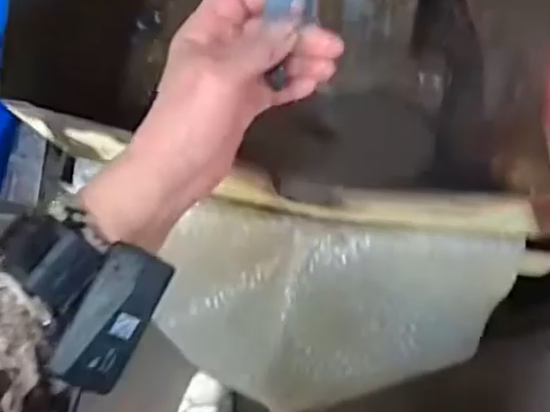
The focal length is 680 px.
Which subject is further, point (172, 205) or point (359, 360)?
point (359, 360)

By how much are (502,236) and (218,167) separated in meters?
0.285

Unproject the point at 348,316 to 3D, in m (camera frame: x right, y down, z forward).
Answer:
(0.067, 0.099, 0.604)

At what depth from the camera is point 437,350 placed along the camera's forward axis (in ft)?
2.112

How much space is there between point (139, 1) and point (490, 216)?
0.386 meters

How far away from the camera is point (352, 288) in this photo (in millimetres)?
584

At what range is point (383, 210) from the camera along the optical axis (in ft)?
1.887

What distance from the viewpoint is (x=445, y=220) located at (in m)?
0.568

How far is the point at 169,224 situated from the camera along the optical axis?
0.380 meters

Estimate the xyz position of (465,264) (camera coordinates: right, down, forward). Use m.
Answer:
(0.168, 0.051, 0.584)

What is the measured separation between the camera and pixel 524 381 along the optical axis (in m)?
1.221

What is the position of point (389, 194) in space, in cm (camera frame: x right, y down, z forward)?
(10.0, -1.0, 57.8)

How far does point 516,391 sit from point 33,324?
1.095 m

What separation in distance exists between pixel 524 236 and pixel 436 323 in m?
0.122

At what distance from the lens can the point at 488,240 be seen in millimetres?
567

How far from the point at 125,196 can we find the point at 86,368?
3.52 inches

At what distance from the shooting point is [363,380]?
647 millimetres

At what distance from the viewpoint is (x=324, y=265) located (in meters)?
0.570

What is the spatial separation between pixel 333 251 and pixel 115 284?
27.0 centimetres
